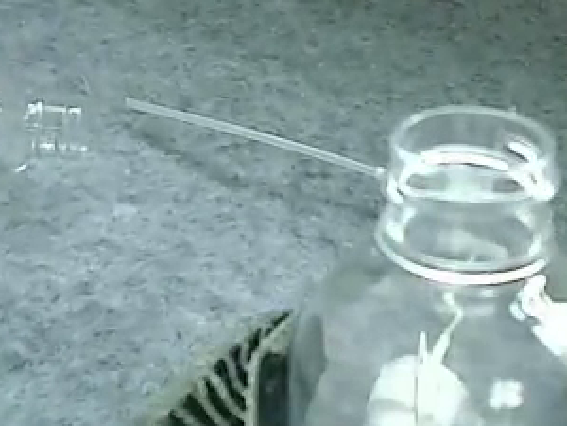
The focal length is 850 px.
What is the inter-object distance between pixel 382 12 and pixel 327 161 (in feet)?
0.354

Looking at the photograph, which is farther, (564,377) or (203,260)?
(203,260)

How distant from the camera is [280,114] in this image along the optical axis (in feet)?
1.032

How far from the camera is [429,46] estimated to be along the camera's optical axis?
0.356 m

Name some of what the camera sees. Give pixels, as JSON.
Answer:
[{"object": "upright clear bottle", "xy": [458, 281]}]

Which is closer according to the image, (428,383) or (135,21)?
(428,383)

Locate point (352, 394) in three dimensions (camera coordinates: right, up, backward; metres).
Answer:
(0.009, -0.022, -0.107)

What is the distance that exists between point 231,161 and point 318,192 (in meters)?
0.031

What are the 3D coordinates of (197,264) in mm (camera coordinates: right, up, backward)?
(-25, -15, -260)

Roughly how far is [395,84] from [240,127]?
69 mm

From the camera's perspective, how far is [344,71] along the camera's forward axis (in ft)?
1.108

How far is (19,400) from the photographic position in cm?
22.5

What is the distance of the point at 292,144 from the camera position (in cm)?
30.2

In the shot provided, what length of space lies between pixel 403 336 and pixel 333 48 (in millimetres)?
258

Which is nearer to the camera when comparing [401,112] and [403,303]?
[403,303]

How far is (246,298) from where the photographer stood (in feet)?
0.825

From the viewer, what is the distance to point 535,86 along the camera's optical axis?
0.343 metres

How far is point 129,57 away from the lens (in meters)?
0.330
